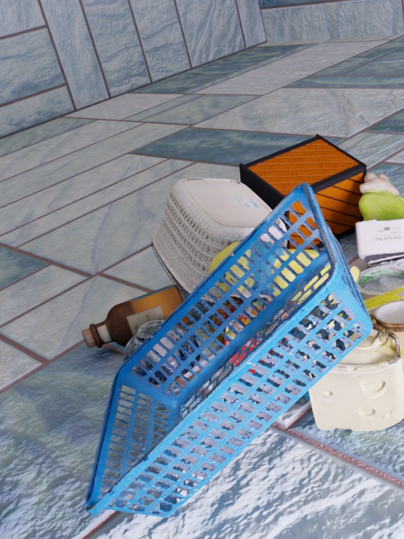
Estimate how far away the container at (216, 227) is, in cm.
111.2
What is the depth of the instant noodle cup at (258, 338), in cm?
95.9
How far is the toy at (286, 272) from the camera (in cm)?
96.5
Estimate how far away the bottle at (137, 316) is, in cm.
105.6
